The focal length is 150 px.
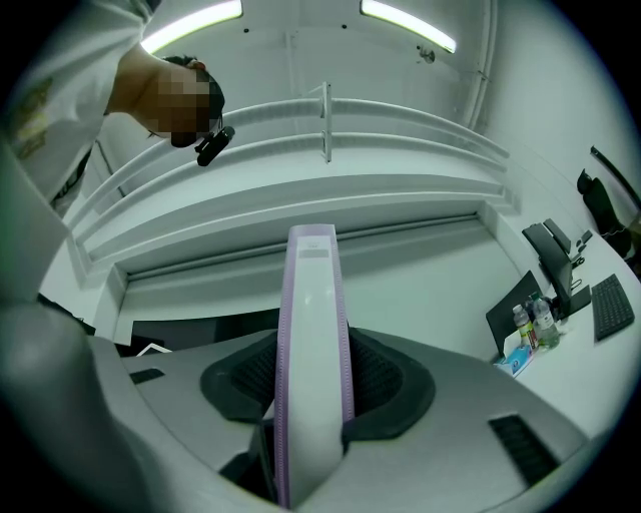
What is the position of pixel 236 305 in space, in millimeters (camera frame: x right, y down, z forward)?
(-449, 281, 751)

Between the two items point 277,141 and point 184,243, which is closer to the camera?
point 277,141

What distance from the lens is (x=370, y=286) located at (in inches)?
31.33

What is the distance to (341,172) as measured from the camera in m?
0.929

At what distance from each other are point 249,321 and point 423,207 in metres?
1.277

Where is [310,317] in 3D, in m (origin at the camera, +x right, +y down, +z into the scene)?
(-0.005, 0.039, 0.089)

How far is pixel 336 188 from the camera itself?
986 mm

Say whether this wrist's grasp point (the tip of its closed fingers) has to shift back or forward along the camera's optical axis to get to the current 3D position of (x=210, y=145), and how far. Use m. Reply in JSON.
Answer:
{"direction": "forward", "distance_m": 0.120}

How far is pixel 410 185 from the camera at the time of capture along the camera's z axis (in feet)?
3.476

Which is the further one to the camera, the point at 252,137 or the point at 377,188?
the point at 377,188

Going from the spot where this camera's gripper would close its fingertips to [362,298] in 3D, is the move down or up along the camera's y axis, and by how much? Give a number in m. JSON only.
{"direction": "down", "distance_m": 0.177}

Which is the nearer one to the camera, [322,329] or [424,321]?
[322,329]

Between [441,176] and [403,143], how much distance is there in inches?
22.57

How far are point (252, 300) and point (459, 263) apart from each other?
4.534 feet

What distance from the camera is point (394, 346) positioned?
0.060 meters

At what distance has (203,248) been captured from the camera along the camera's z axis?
34.15 inches

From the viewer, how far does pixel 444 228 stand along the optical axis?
106.6 centimetres

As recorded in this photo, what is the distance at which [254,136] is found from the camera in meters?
0.656

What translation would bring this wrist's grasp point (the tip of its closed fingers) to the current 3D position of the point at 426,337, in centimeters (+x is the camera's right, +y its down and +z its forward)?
(54.2, 36.1, 49.7)

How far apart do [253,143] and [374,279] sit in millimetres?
1008

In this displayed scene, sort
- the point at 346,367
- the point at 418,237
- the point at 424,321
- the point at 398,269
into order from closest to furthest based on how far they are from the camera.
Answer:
the point at 346,367 → the point at 424,321 → the point at 398,269 → the point at 418,237

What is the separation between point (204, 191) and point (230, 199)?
0.183 m

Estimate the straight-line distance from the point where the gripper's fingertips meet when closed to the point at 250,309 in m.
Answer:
0.762

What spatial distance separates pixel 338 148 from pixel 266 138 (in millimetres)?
409

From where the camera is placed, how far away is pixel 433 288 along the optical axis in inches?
29.84

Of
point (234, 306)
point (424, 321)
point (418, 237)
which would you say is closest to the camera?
point (424, 321)

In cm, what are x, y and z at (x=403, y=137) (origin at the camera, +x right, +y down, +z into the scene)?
(55.8, -76.8, 77.6)
